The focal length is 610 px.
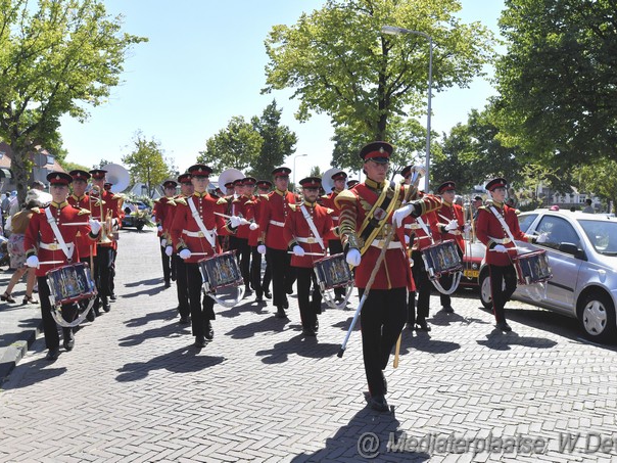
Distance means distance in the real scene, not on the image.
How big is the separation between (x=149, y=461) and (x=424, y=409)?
2.32 meters

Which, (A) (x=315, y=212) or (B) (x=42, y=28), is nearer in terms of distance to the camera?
(A) (x=315, y=212)

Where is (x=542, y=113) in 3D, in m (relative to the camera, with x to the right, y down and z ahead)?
(9.19, -4.61, 23.72)

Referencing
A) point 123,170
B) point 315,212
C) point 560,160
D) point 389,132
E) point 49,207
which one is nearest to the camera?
point 49,207

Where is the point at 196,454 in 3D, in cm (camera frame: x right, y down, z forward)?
(-80, 159, 437)

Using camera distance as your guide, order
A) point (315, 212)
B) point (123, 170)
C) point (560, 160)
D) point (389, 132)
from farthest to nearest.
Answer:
point (389, 132)
point (560, 160)
point (123, 170)
point (315, 212)

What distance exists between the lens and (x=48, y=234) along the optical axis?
7.38 meters

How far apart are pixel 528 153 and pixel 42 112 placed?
67.1 feet

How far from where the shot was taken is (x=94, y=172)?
10452 millimetres

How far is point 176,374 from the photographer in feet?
21.2

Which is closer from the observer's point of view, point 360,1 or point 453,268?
point 453,268

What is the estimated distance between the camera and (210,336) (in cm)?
816

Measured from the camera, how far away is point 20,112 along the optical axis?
2226 centimetres

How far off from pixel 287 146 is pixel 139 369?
70983 mm

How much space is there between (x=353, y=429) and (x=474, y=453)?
3.15 feet

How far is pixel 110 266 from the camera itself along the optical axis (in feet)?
35.5

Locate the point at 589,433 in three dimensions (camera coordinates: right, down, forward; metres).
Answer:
(2.16, 1.55, 4.63)

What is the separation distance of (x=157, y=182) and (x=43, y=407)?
60718mm

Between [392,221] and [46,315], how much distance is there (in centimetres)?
446

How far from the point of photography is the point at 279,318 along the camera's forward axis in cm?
964

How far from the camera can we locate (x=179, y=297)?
9413 millimetres

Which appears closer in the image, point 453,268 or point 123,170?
point 453,268

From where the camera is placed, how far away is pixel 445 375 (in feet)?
20.6
